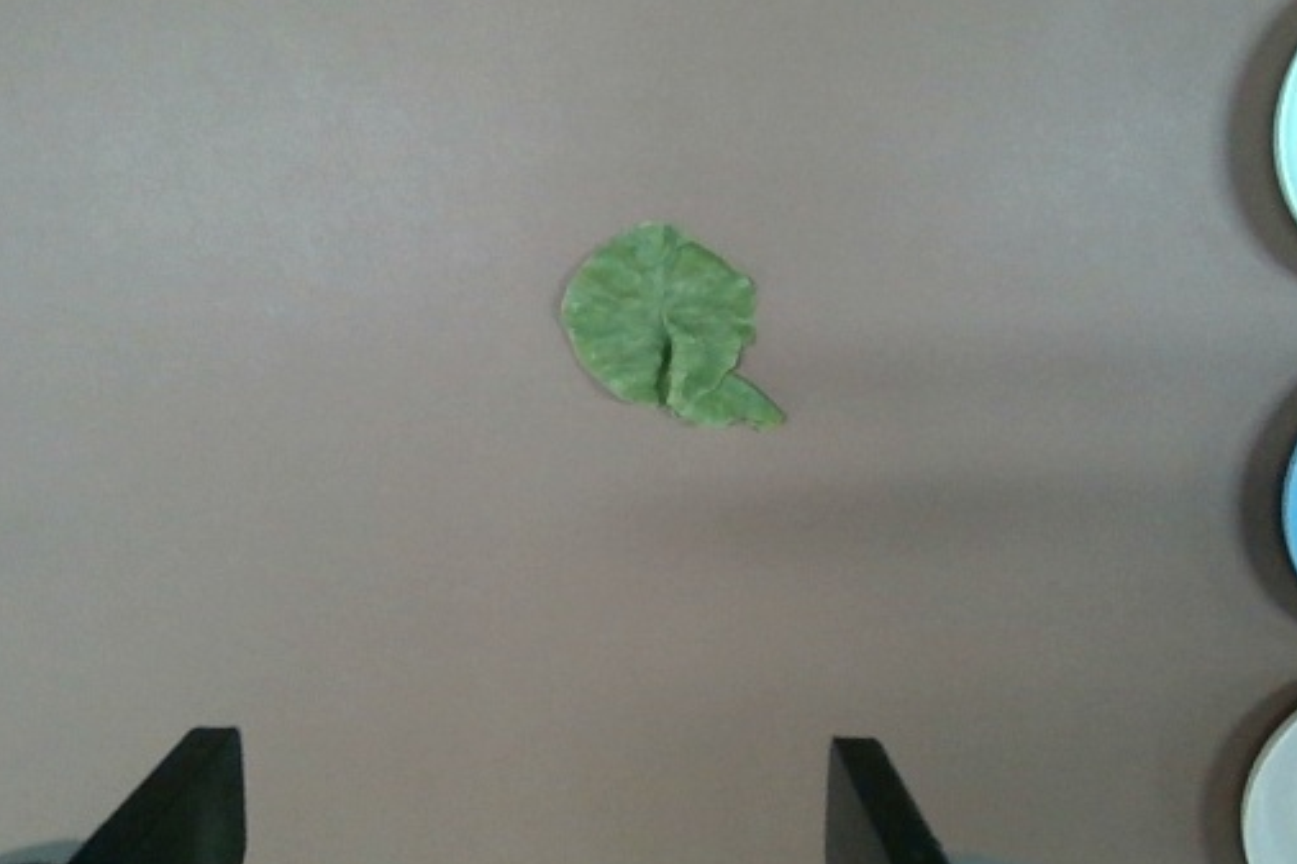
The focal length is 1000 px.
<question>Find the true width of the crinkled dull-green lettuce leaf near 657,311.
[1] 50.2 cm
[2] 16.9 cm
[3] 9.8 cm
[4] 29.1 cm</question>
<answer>[3] 9.8 cm</answer>
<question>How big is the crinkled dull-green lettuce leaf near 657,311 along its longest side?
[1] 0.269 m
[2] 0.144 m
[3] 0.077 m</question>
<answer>[2] 0.144 m</answer>
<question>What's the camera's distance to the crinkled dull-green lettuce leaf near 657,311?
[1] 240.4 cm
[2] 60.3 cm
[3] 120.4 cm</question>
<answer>[2] 60.3 cm</answer>
